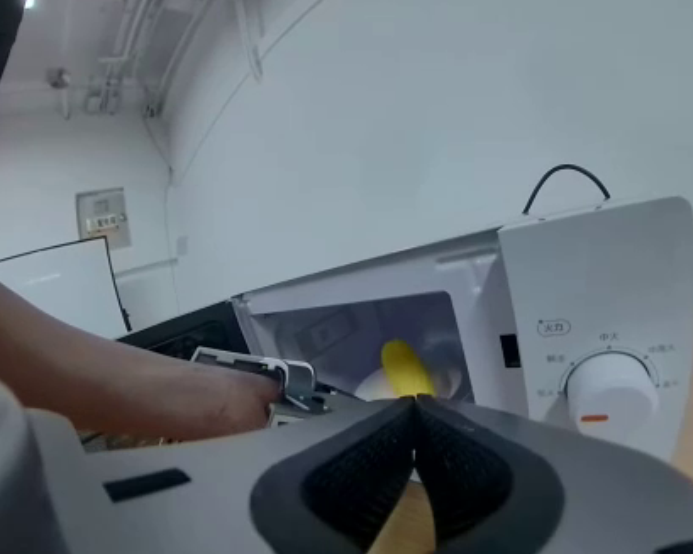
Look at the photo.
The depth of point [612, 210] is 0.053 metres.
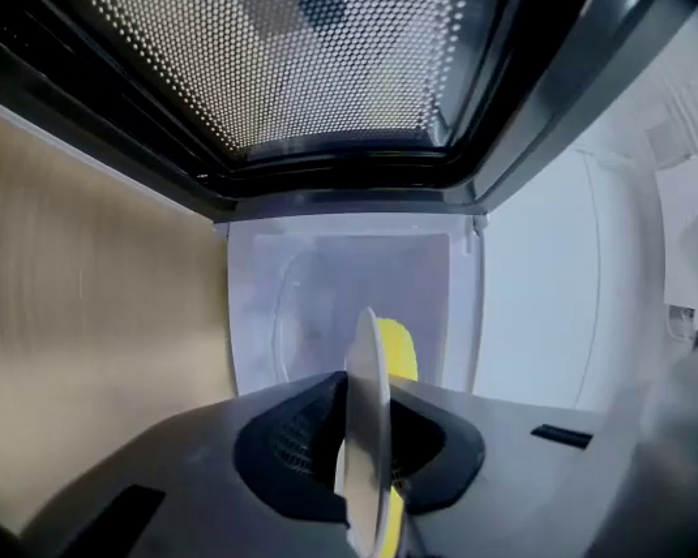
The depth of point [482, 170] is 0.083 metres.
